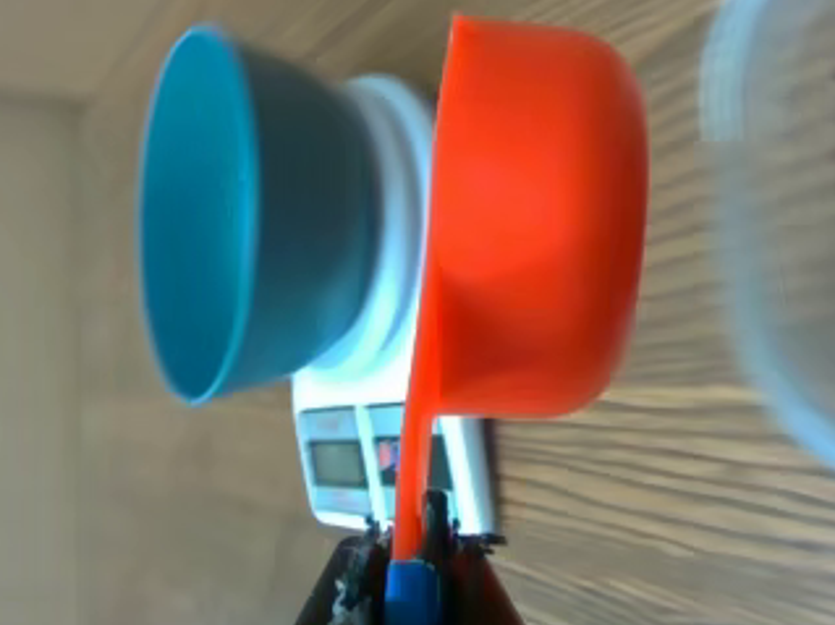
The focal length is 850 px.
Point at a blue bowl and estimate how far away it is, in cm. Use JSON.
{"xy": [260, 210], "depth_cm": 31.1}
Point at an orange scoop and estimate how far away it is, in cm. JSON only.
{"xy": [537, 160], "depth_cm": 9.6}
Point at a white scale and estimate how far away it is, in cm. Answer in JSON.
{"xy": [352, 383], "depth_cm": 41.4}
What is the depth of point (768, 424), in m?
0.25
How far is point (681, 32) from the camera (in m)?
0.28
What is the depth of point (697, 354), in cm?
27.3
